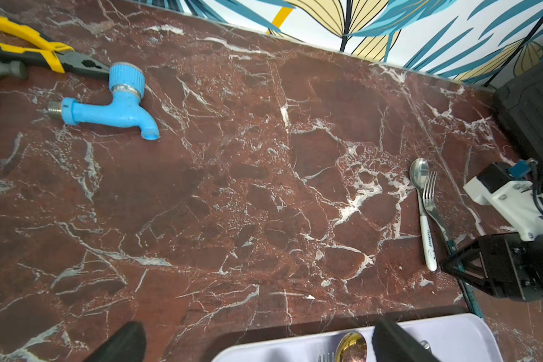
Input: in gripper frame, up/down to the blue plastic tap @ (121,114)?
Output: Up by 3.9 cm.
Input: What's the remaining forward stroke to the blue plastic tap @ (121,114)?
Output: Around 22.0 cm.
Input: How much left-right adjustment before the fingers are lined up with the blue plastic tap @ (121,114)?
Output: Left by 15.6 cm.
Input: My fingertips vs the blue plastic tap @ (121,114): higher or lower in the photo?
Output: Lower.
